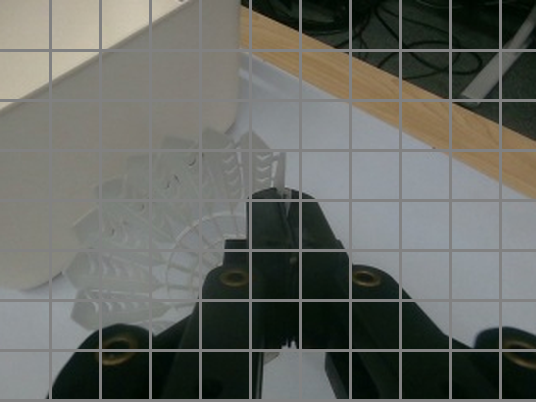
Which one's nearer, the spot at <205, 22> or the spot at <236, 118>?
spot at <205, 22>

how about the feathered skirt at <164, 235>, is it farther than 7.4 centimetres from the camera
yes

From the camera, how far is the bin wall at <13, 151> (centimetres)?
16

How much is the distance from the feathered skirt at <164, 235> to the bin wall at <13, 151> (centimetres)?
8

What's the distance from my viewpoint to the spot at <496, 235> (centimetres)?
30

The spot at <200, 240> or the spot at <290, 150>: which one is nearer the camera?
spot at <200, 240>

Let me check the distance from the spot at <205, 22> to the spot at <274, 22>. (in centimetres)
30

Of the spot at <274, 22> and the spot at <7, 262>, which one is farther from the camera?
spot at <274, 22>

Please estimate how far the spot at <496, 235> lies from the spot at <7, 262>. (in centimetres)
35

